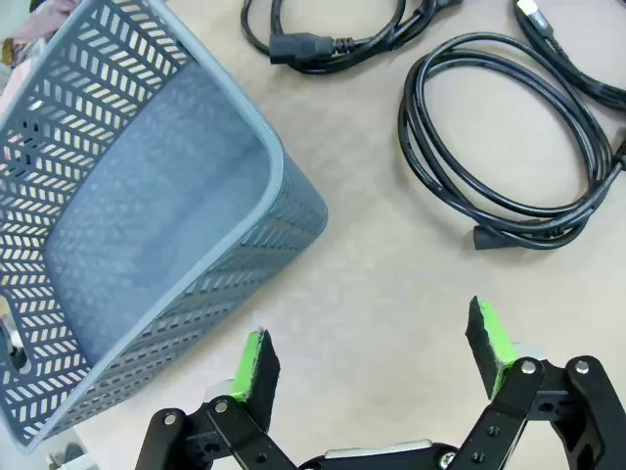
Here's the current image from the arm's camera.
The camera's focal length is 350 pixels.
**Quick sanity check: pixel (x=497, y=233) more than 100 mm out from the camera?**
yes

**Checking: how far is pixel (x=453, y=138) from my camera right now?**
227 mm

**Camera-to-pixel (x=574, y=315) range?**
197 mm

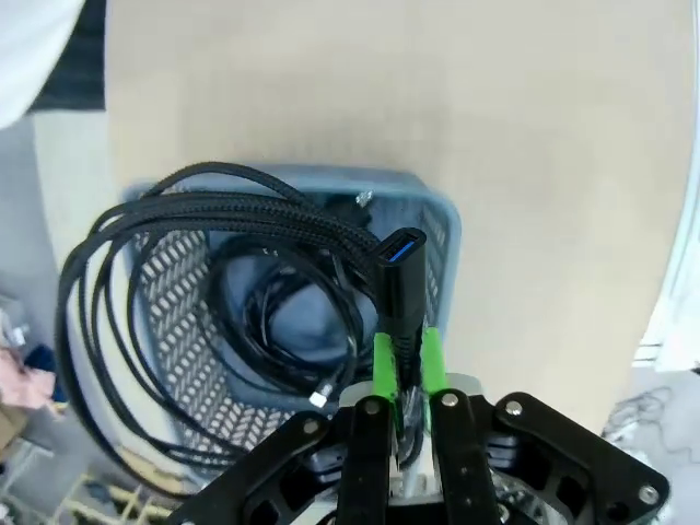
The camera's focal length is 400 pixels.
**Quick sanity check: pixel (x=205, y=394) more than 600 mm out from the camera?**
no

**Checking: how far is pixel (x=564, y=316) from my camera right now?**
371 mm

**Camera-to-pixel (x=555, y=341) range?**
384 mm

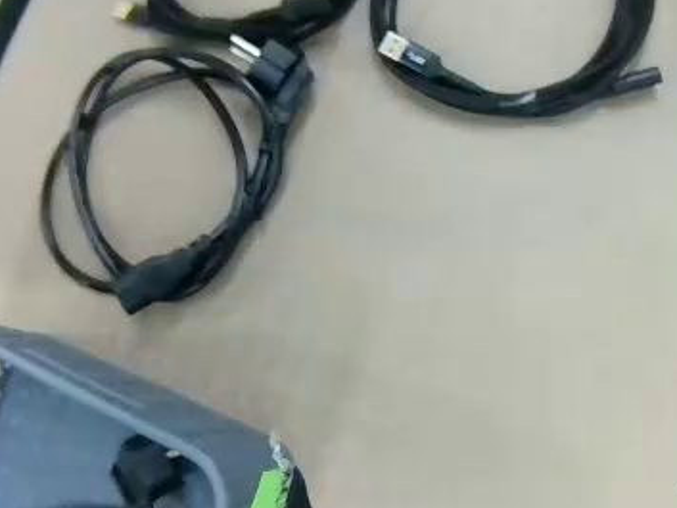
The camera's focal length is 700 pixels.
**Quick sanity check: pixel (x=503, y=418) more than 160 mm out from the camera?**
yes

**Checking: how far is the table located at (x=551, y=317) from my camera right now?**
353 mm

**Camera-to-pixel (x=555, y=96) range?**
360 mm

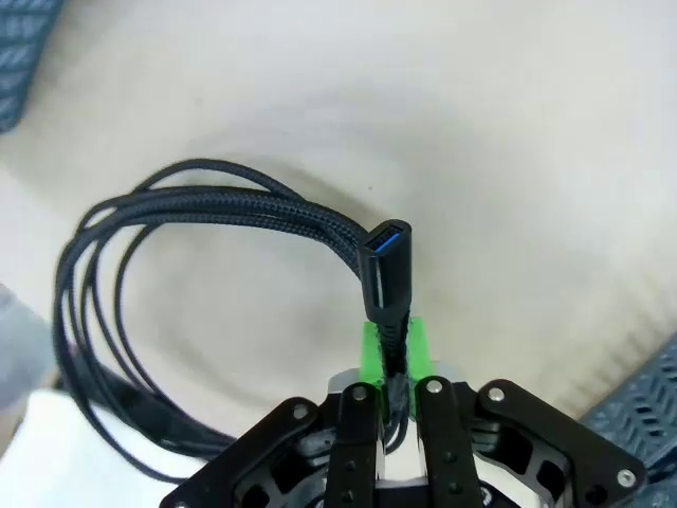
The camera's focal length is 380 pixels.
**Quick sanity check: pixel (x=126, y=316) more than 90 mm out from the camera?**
yes

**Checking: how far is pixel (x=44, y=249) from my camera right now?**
200 mm

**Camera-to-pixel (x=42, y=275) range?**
211 mm

